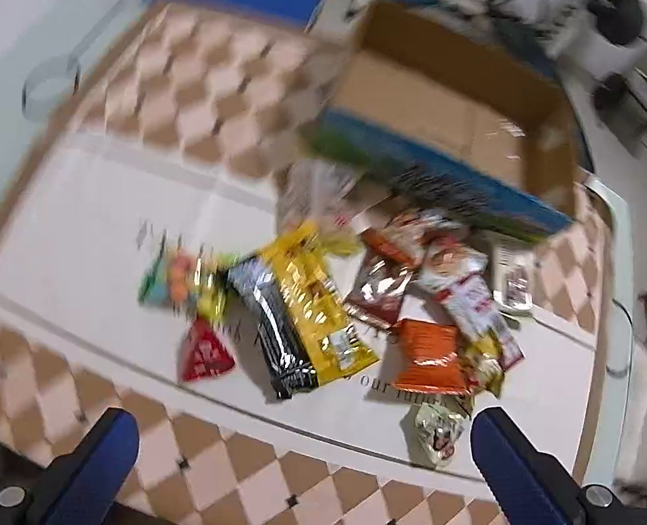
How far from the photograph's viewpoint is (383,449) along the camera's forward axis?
1.371ft

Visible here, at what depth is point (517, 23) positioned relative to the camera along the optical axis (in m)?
1.600

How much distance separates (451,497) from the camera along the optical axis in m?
0.414

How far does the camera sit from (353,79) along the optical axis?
566 mm

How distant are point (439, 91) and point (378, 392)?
1.550ft

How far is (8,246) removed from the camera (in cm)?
39.3

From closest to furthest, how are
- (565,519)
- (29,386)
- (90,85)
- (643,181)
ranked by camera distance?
(565,519), (29,386), (90,85), (643,181)

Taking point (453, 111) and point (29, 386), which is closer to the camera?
point (29, 386)

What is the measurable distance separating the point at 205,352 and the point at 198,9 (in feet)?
1.852

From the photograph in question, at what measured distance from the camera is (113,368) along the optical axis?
38.4 cm

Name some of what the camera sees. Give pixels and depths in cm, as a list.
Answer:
- desk (235, 489): 37.1 cm
- small red pack (206, 355): 40.2 cm
- big yellow bag (309, 306): 41.9 cm
- orange bag (426, 358): 43.1 cm

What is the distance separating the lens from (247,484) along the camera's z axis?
37.6 cm

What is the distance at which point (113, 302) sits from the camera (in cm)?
40.6

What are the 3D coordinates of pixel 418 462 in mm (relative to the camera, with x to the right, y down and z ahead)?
(113, 228, 419)

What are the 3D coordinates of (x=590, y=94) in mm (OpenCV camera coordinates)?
(1636, -1058, 1938)

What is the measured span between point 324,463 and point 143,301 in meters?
0.266

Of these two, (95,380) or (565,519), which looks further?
(95,380)

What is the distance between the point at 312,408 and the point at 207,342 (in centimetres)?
13.3
